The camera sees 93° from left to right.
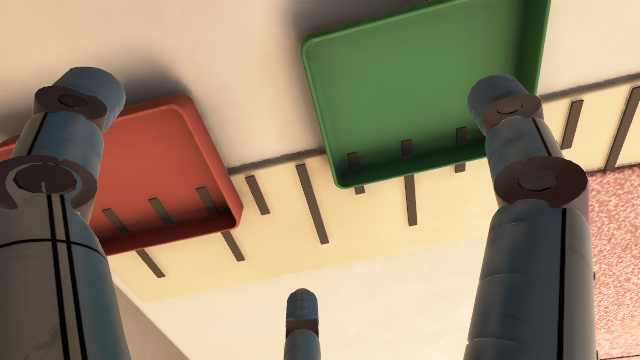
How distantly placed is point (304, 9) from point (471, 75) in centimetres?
14.5

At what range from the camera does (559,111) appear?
27.5cm

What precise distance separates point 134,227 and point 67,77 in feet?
0.890

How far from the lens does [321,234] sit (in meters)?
0.341

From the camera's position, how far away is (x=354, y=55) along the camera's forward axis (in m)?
0.239

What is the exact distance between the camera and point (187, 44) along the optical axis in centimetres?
23.6

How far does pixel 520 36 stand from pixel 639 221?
29.0cm

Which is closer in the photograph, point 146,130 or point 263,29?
point 263,29

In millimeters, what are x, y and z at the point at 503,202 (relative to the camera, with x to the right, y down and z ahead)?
(42, 5, 70)

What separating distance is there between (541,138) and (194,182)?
28.2 centimetres

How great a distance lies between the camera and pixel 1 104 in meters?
0.253

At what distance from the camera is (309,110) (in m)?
0.271

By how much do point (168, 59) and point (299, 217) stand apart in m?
0.189

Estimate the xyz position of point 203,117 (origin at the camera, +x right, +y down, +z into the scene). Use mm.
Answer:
(-103, -55, 269)

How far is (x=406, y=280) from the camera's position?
1.351 ft

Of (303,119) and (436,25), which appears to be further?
(303,119)

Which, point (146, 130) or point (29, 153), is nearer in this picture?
point (29, 153)

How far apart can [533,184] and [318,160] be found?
0.229 meters

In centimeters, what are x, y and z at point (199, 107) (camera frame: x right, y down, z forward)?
(-10.5, -6.3, 26.4)

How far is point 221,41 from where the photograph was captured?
236mm

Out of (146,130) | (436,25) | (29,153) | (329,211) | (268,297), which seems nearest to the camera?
(29,153)

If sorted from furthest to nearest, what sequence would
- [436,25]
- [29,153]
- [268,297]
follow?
[268,297]
[436,25]
[29,153]

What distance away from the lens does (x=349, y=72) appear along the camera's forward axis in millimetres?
246
